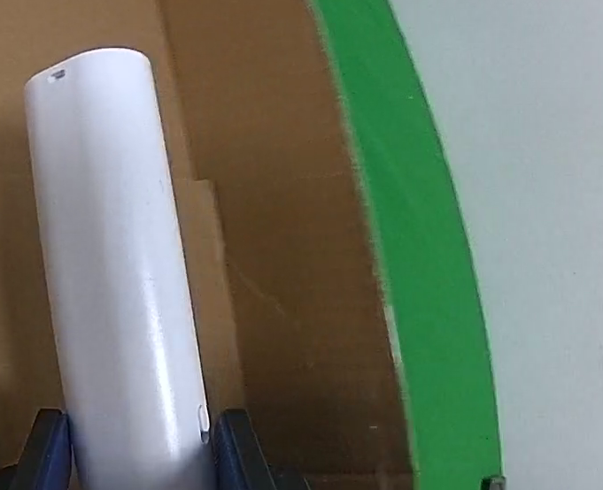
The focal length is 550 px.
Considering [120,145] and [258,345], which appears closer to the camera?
[120,145]

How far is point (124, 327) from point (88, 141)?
0.04 metres

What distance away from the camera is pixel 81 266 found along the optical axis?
4.28 inches

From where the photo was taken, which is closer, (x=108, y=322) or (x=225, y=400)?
(x=108, y=322)

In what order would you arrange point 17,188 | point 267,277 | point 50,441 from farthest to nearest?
point 267,277, point 17,188, point 50,441

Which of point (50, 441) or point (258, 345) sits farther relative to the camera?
point (258, 345)

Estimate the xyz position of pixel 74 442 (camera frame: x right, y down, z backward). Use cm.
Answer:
(-4.7, 4.3, -10.5)

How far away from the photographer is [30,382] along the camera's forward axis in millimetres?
137

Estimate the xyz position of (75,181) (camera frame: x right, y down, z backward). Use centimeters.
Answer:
(-4.8, -1.4, -11.0)

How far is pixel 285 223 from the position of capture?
202 millimetres

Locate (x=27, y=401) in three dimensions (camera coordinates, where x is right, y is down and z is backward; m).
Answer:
(-0.075, 0.044, -0.134)

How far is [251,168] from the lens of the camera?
209mm

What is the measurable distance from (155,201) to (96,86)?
0.03m

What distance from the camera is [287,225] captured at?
202 mm

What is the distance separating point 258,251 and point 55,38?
0.359 ft

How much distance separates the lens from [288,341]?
7.84 inches

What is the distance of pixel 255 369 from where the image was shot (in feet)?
0.67

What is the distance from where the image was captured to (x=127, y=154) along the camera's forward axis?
0.376 feet

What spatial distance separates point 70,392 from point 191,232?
0.10 metres

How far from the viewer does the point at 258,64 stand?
0.21m

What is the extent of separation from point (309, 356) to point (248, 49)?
121mm

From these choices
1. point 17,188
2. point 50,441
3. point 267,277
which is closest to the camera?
point 50,441
